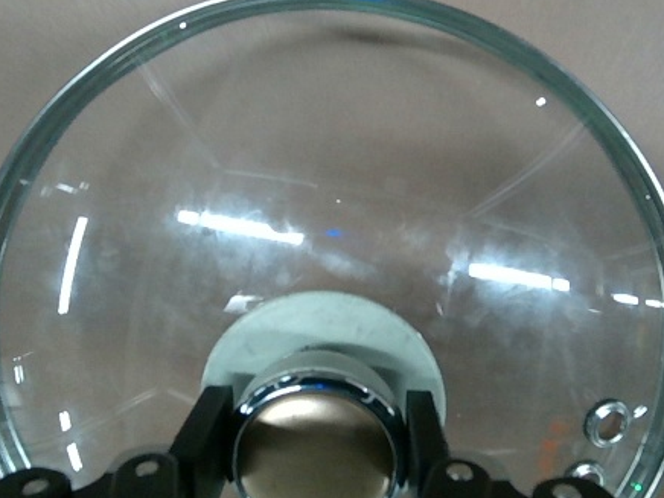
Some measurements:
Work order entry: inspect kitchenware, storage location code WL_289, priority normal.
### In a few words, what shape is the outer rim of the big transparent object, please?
Round, like a circle

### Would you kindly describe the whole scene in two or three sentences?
A large clear glass lid with a greenish rim fills most of the view, in front of a plain brownish-grey surface. Bright white light reflections are scattered across the glass. At the bottom, black gripper parts sit on either side of a metallic, knob-like piece.

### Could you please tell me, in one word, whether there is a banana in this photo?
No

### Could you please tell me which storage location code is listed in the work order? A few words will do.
WL_289

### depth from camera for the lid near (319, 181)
approximately 23.8 cm

